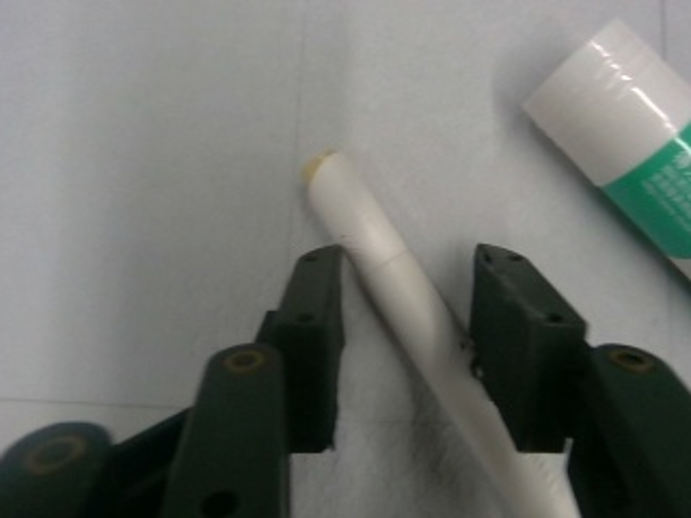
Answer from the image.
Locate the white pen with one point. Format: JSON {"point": [357, 216]}
